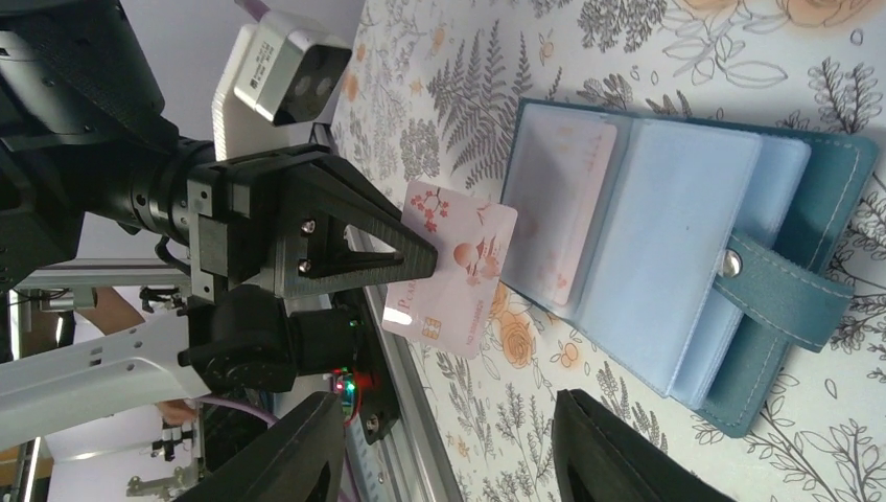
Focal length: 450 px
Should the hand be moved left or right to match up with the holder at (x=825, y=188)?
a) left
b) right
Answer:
b
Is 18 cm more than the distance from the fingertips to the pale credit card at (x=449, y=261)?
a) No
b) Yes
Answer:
b
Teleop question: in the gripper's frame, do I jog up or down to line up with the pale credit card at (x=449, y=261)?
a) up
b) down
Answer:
b
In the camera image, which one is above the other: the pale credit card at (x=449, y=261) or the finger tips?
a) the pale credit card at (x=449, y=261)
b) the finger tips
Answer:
a
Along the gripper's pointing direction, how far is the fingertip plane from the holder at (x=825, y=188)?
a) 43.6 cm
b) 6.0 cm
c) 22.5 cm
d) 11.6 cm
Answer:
b
